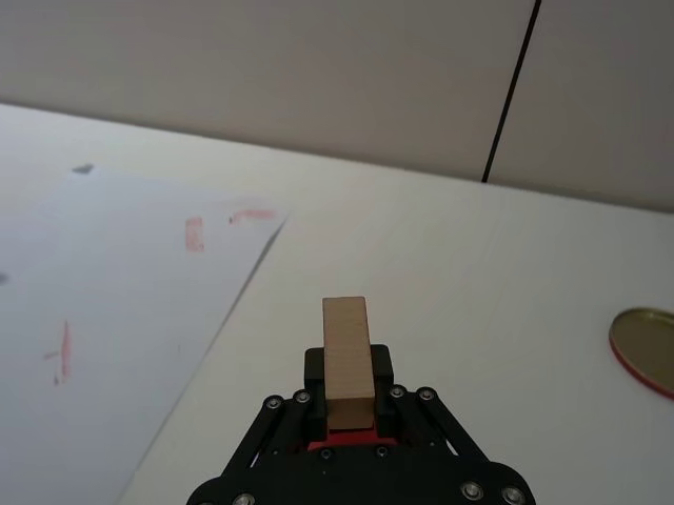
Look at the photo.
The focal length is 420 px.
Compared to pixel (249, 315), how much farther from the lens is pixel (638, 188), in meters?
Seen from the camera, pixel (638, 188) lies further off than pixel (249, 315) by about 0.089m.
The stamp at (348, 355) — depth, in meters?
The distance from the camera to the stamp at (348, 355) is 0.159m.
What's the camera depth reading for pixel (626, 319), in meters?
The depth of pixel (626, 319) is 0.263m.
what is distance of pixel (114, 248) to the camera
(Unit: meters)
The picture puts pixel (114, 248) at a depth of 0.302m.
Figure out the depth difference between pixel (309, 303) and the closer pixel (495, 435)
(Unit: meters)
The range offset of pixel (309, 303) beyond pixel (495, 435) is 0.065m.
please estimate depth for pixel (563, 81)
(Unit: meters)
Pixel (563, 81) lies at roughly 0.314m from the camera.
